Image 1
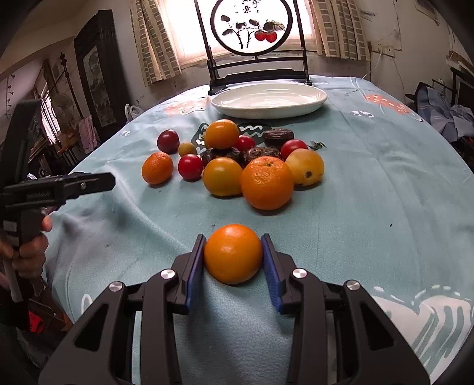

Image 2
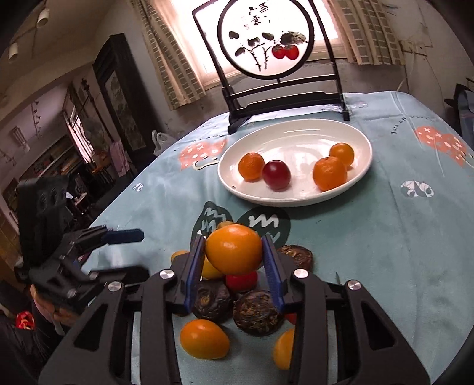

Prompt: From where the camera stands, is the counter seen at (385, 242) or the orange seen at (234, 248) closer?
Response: The orange is closer.

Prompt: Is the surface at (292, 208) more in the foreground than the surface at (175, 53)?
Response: Yes

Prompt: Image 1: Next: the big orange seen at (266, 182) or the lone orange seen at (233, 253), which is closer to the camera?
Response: That's the lone orange.

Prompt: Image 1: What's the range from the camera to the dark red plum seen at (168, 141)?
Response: It's 272 mm away.

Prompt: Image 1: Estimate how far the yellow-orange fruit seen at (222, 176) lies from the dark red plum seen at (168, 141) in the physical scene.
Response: I get 161 mm.

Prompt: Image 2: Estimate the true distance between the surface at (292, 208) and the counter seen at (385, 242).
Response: About 123 mm, straight-line.

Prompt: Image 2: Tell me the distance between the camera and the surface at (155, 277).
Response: I'd estimate 74 mm.

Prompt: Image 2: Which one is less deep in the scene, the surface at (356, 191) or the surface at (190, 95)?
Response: Pretty sure it's the surface at (356, 191).

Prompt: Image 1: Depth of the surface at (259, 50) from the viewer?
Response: That's 486 mm.

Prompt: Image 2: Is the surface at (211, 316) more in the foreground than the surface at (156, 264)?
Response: Yes

